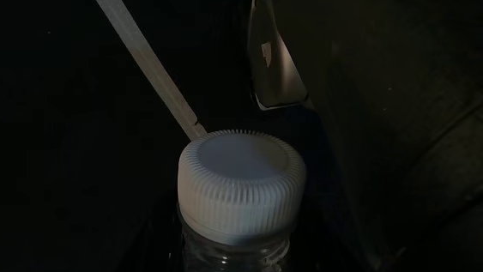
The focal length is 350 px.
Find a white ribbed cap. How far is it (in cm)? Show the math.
Pixel: (241, 180)
Edges: (178, 182), (302, 193)
Size in pixels = √((302 - 178)² + (193 - 182)²) = 124 px
Physical size ≈ 2.6 cm
Distance from the camera = focal length × physical size / size in pixels = 350 × 2.6 / 124 = 7.3 cm
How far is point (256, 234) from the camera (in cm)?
7.1
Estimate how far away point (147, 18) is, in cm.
39.7
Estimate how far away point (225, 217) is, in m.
0.070
